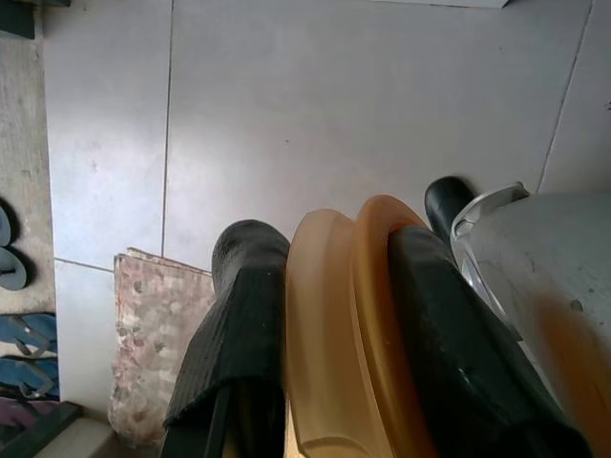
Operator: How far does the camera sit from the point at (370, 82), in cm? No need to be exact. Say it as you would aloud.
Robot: Fifty-six centimetres.
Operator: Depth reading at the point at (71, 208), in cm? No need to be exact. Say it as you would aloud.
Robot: Seventy-three centimetres.
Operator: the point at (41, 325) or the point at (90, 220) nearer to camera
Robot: The point at (90, 220).
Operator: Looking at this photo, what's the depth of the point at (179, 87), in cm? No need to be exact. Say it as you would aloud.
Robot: Sixty-three centimetres.
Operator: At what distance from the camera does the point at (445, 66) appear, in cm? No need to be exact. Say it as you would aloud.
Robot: Fifty-four centimetres.
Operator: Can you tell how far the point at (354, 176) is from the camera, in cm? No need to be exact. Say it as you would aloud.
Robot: Sixty centimetres.
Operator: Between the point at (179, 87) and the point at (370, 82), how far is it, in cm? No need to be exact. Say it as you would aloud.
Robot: Thirty-one centimetres.
